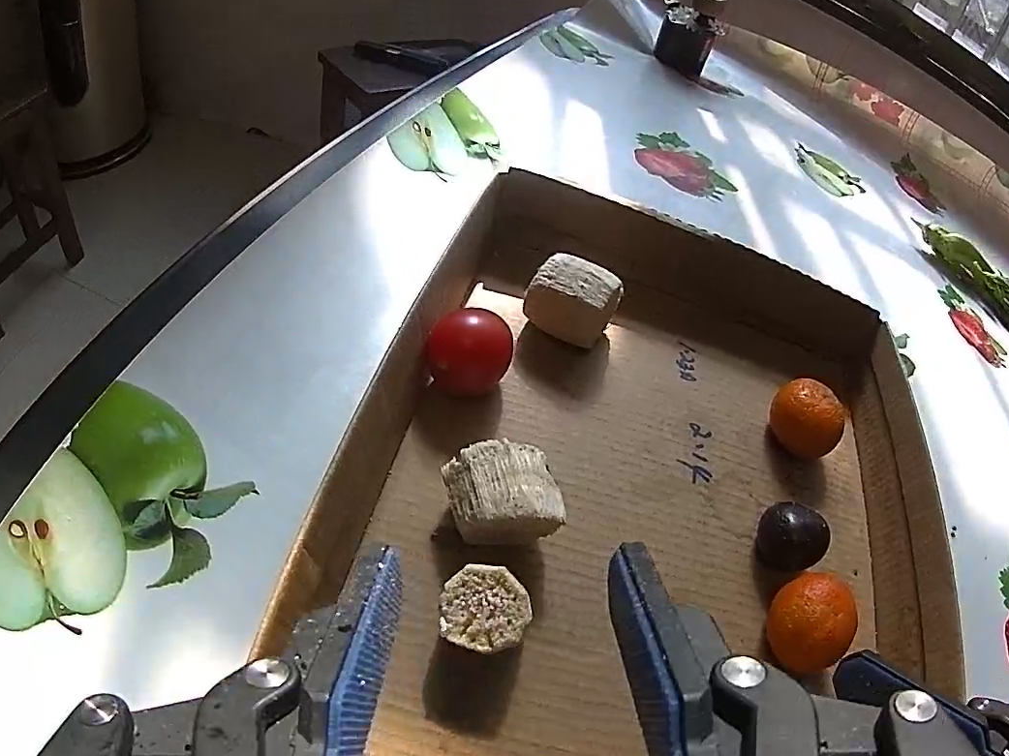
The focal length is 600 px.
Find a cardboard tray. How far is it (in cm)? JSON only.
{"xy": [910, 427], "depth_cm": 21.3}
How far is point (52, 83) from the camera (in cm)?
108.1
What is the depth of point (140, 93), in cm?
140.9
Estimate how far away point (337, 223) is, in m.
0.230
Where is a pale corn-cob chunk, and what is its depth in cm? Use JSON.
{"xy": [571, 299], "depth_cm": 21.7}
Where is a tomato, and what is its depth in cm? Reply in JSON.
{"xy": [469, 350], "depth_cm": 19.5}
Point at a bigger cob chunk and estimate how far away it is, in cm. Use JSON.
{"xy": [504, 492], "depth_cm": 15.9}
